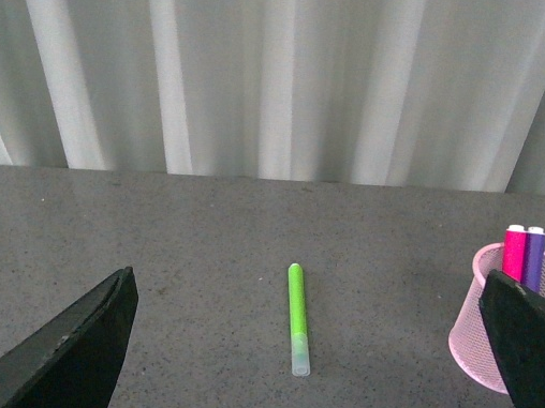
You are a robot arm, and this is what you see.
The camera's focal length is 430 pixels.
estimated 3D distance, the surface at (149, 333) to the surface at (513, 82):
54.6 centimeters.
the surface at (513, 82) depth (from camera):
56.7 centimeters.
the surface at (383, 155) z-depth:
63.7 centimeters.
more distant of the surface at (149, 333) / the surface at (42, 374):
The surface at (149, 333).
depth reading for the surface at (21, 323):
41.2 centimeters.
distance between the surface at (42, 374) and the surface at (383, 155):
61.4 centimeters.
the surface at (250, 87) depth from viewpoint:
62.3 centimeters.
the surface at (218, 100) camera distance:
62.3 centimeters.
